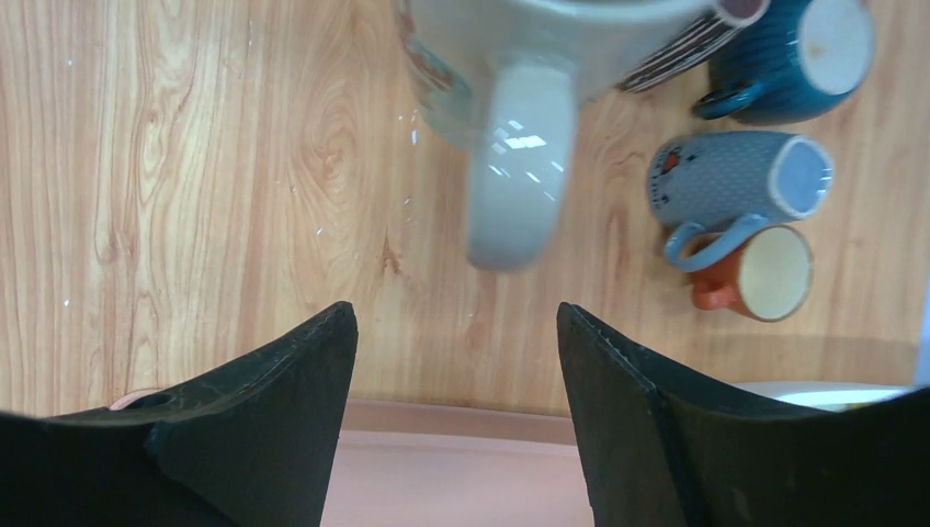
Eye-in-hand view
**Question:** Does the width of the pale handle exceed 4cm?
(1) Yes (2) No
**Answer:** (2)

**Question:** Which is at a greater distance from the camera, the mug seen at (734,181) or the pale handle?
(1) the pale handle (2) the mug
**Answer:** (2)

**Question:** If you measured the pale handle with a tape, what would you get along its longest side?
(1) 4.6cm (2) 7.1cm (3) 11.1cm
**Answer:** (1)

